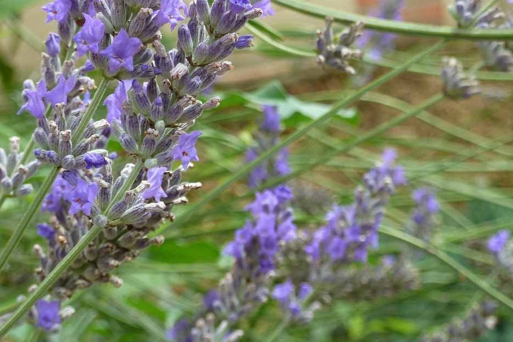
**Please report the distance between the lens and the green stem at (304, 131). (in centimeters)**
36.3 cm.

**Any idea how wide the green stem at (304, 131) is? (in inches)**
0.1 in.

